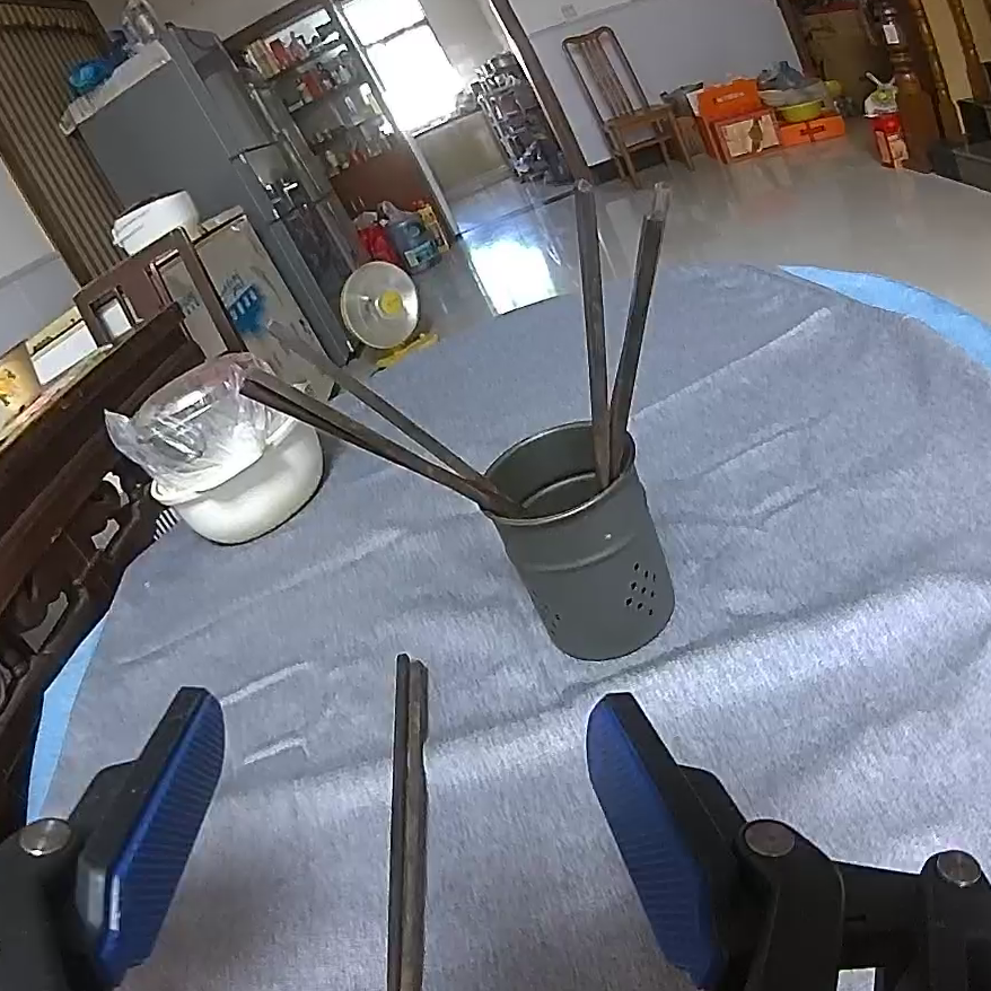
<question>The grey utensil holder at column 588, row 557: which way does the chopstick at column 262, row 388 have to move to get there, right or left?
A) left
B) right</question>
<answer>B)</answer>
<question>If the grey cloth at column 914, row 654 were picked up and set down at the chopstick at column 262, row 388, which way would it have moved across the image: left or right?
A) right
B) left</question>
<answer>B)</answer>
<question>Horizontally in the photo, is the path from the chopstick at column 262, row 388 to the thin dark utensil at column 595, row 348 to the right or to the left?
A) left
B) right</question>
<answer>B)</answer>
<question>Is the grey utensil holder at column 588, row 557 narrower than a width of 90 millimeters?
A) Yes
B) No</question>
<answer>A)</answer>
<question>Which way, up or down in the image, would the grey cloth at column 914, row 654 have to slide to end up at the chopstick at column 262, row 388?
A) up
B) down</question>
<answer>A)</answer>
<question>Where is the grey utensil holder at column 588, row 557 vertically in the frame compared to the thin dark utensil at column 595, row 348, up or down?
A) down
B) up</question>
<answer>A)</answer>
